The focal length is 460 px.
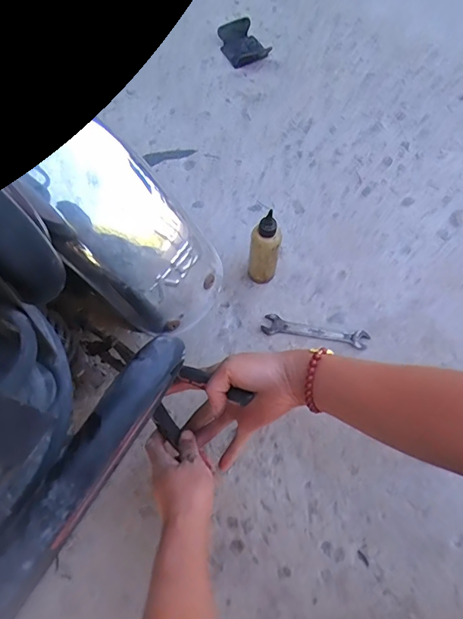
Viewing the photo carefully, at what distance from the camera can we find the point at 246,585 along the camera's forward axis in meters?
0.529

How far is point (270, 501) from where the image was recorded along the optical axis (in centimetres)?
55.9

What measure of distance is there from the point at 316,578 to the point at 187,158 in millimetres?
611

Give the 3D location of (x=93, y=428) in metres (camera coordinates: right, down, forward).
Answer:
(-0.089, 0.077, 0.297)

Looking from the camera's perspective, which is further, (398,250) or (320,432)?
(398,250)

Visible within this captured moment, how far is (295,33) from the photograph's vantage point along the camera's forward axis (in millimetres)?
842

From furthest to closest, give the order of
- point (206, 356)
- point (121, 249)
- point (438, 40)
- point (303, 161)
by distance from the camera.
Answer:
point (438, 40) → point (303, 161) → point (206, 356) → point (121, 249)

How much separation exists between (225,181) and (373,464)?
1.516ft

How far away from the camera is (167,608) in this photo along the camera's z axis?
1.061ft

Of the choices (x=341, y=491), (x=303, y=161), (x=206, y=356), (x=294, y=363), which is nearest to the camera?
(x=294, y=363)

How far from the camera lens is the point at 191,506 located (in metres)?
0.427

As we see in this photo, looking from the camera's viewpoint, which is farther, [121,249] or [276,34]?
[276,34]

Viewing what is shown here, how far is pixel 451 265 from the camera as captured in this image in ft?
2.228

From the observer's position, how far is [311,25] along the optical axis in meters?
0.849

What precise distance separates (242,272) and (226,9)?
54.1cm

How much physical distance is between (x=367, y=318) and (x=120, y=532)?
0.414 m

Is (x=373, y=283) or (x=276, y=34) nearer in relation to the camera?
(x=373, y=283)

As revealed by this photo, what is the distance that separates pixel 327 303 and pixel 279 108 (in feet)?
1.196

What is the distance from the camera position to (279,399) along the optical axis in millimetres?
473

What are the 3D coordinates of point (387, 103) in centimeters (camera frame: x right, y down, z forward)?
(26.4, -34.8, 78.0)

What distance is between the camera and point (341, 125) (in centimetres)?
76.2

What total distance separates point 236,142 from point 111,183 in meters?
0.395

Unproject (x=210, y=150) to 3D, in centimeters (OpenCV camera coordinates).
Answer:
(-3.4, -25.6, 74.3)
